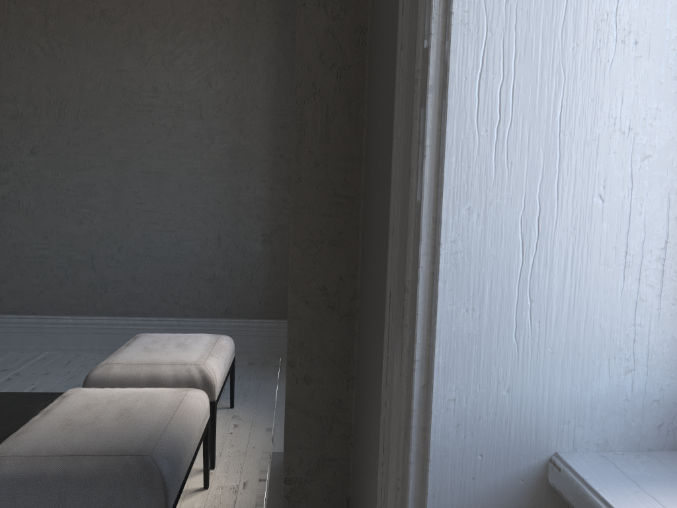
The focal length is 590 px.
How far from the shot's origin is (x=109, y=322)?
14.8 feet

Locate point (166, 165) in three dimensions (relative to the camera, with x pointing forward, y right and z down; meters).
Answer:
(4.49, -1.51, -0.68)

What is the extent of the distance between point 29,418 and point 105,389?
426 millimetres

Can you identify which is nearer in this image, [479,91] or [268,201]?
[479,91]

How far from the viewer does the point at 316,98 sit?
5.23 ft

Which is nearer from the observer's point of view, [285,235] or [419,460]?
[419,460]

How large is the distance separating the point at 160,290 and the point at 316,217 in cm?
331

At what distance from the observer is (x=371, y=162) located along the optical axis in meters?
1.46

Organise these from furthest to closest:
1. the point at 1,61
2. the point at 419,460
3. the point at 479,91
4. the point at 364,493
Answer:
1. the point at 1,61
2. the point at 364,493
3. the point at 419,460
4. the point at 479,91

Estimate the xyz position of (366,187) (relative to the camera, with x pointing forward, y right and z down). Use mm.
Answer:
(1560, 7, -177)

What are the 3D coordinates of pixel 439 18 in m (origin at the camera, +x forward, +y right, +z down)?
(0.73, 0.09, -0.29)

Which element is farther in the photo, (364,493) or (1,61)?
(1,61)

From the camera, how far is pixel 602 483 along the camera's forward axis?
692 mm

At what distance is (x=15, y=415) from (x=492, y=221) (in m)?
2.45

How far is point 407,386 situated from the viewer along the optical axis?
796 mm

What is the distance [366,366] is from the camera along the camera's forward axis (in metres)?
1.44

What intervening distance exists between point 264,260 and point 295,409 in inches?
120

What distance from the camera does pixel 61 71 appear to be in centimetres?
435

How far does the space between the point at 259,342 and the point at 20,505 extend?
307cm

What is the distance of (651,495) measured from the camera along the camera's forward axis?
2.18ft

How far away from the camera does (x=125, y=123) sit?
443 cm

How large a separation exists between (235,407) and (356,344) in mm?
2067

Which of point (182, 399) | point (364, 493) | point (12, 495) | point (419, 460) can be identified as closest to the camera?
point (419, 460)
